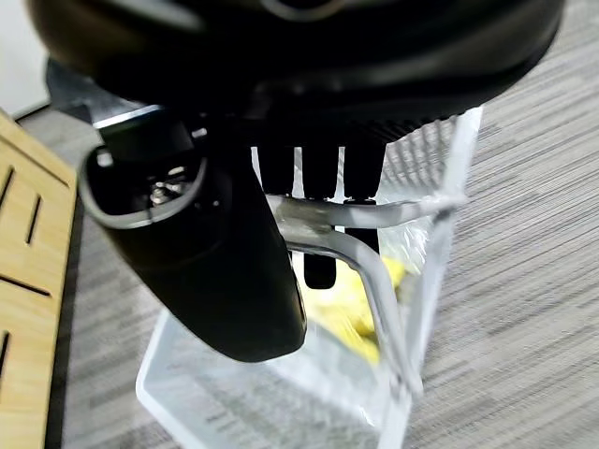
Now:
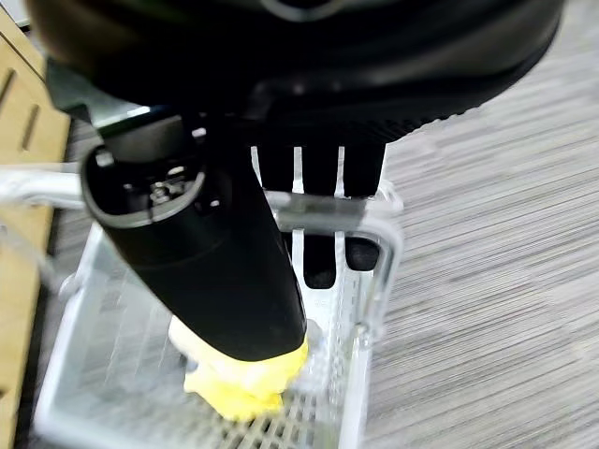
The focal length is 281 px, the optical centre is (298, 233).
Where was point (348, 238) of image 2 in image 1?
moved
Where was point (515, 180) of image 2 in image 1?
[548, 199]
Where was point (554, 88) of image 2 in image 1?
[576, 86]
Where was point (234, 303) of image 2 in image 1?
on the gripper
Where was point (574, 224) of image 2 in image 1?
out of view
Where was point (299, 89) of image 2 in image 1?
on the gripper
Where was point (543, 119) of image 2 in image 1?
[569, 123]
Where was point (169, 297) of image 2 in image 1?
on the gripper
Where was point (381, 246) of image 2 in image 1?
moved
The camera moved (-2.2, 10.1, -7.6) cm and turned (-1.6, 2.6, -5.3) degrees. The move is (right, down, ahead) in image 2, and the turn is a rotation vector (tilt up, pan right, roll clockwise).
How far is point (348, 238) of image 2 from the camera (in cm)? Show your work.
Same point in image 1: it moved, so can't triangulate
Estimated depth ≈ 11.9 cm
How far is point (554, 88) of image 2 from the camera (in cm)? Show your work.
Same point in image 1: (576, 86)
Lens distortion: small
Corrected for the turn = (576, 86) rotated by (1.6, -2.6, 5.3) degrees = (567, 108)
Disparity in y = 108 - 88 = 20 px
Pixels from centre = 108 - 233 = -125 px
Depth = (focal length * move down - pixels from centre * move ahead) / disparity = (281 * 10.1 - (-125) * (-7.6)) / 20 = (2838.1 - 950) / 20 = 1888.1 / 20 = 94.4 cm
